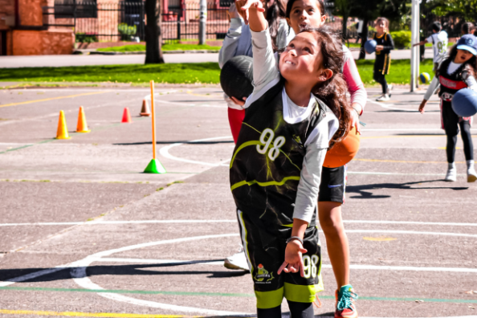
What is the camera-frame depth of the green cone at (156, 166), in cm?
1109.4
